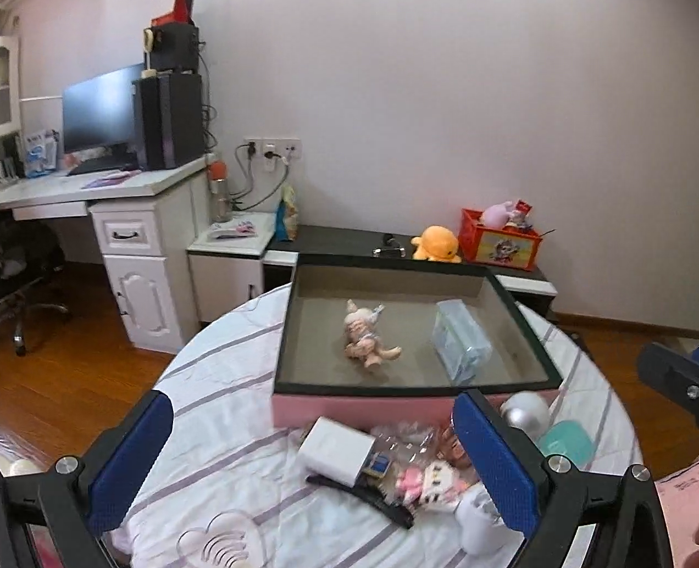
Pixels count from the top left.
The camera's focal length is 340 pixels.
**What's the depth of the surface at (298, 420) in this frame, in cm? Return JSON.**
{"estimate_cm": 27.5}

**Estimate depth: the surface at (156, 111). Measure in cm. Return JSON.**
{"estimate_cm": 93.3}

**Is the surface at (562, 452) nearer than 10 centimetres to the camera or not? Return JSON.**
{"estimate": false}

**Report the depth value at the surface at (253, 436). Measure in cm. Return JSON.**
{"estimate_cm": 26.3}

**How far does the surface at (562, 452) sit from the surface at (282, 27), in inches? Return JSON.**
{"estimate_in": 59.8}

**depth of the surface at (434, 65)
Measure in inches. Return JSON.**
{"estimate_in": 44.8}

